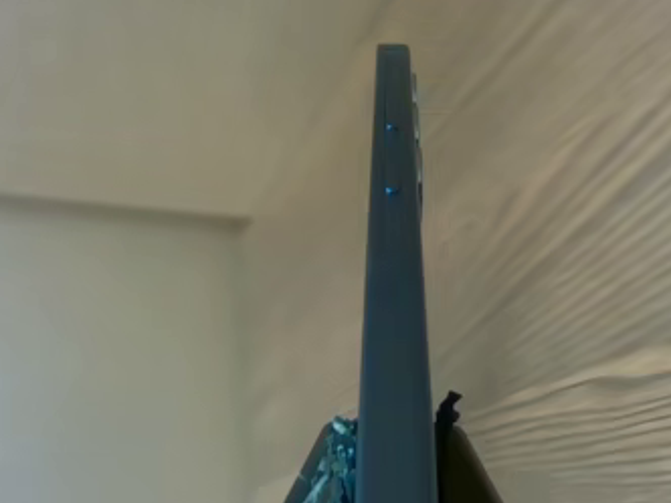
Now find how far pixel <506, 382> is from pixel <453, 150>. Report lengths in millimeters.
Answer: I get 173 mm.
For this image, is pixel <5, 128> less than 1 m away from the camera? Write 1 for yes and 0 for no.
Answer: 1
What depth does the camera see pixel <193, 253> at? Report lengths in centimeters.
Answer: Its depth is about 103.6 cm.
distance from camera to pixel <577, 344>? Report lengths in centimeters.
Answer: Maybe 34.3 cm.
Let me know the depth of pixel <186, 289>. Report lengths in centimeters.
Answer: Estimated at 100.9 cm.
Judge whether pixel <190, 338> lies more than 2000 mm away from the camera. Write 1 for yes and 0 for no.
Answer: 0
